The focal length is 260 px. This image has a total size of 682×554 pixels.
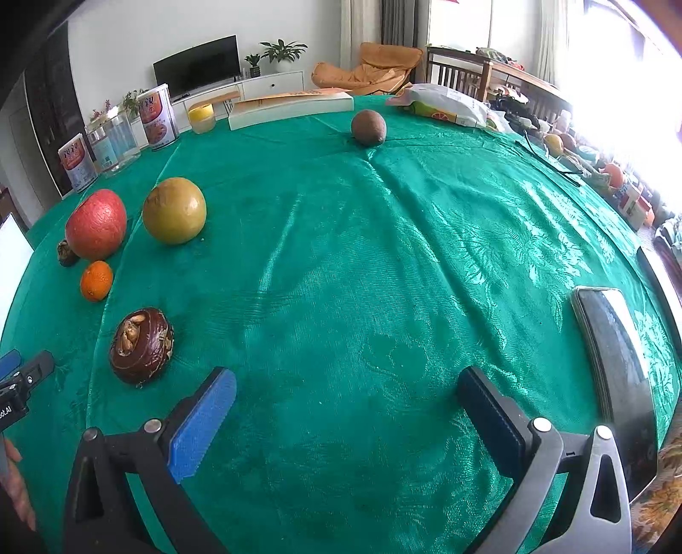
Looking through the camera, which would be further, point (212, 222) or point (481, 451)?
point (212, 222)

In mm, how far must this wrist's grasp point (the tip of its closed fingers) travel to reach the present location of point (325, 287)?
44

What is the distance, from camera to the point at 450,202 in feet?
0.639

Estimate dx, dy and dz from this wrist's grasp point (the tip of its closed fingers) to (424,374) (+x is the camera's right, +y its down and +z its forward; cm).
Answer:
(3.6, 0.1, -1.5)

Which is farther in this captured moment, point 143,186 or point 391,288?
point 143,186

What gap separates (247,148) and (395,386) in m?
0.312

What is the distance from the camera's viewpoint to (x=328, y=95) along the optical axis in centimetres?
35.1

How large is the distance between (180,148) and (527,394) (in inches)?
20.02

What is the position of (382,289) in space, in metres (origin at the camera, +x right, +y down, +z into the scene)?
(0.020, -0.002, 0.144)

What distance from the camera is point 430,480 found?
0.278ft

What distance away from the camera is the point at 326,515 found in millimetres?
77

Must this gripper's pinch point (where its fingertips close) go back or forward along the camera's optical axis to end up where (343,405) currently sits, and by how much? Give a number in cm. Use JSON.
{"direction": "back", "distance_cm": 2.3}

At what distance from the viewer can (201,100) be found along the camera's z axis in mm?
1732

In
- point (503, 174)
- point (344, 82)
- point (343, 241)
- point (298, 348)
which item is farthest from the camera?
point (344, 82)

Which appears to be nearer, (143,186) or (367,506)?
(367,506)

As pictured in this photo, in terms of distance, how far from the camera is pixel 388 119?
33.3 cm

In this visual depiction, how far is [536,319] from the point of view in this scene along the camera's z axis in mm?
128

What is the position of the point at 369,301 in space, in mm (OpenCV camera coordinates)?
(13, 4, 139)

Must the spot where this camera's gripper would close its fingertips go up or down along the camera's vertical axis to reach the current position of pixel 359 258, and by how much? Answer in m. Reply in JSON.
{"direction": "up", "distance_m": 0.058}

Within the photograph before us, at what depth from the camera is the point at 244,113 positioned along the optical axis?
0.322 metres

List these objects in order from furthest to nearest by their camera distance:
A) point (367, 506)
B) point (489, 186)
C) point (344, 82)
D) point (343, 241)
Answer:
point (344, 82) > point (489, 186) > point (343, 241) > point (367, 506)

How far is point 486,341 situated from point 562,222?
0.186 metres

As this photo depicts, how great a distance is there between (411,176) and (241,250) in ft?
0.529

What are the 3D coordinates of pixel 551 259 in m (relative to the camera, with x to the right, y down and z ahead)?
(0.162, -0.026, 0.158)

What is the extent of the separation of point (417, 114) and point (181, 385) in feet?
1.549

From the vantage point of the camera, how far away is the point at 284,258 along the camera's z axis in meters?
0.158

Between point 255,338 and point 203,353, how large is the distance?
3.0 centimetres
